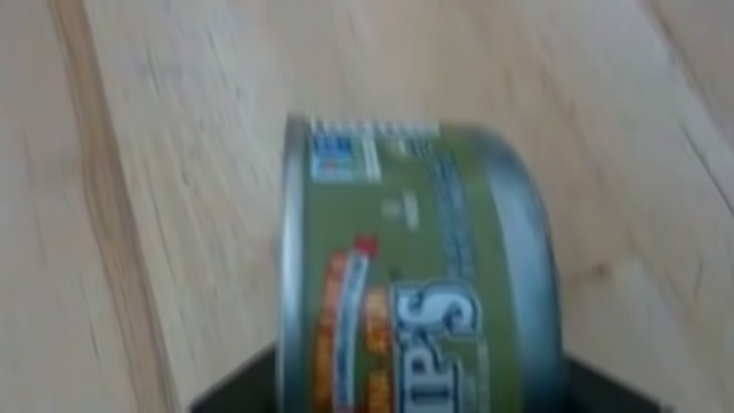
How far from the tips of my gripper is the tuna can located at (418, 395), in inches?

1.3 inches

